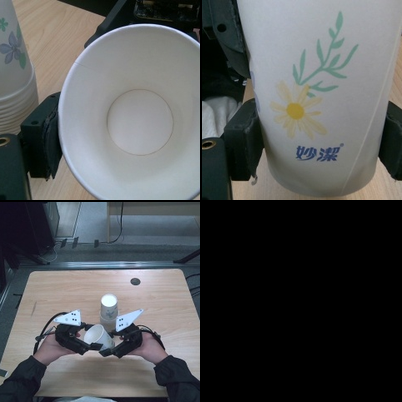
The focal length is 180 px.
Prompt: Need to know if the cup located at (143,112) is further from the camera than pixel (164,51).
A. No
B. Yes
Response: B.

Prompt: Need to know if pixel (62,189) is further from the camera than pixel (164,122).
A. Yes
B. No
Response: A.

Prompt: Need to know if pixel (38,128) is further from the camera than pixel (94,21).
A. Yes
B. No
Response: B.

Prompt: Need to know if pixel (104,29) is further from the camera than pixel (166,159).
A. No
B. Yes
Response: B.

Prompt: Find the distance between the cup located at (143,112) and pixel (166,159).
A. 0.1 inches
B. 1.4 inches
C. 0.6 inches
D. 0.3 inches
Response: B.

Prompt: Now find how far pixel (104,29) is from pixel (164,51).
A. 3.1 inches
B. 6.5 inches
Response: A.

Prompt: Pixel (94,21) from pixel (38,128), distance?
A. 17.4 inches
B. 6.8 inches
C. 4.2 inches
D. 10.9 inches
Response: A.

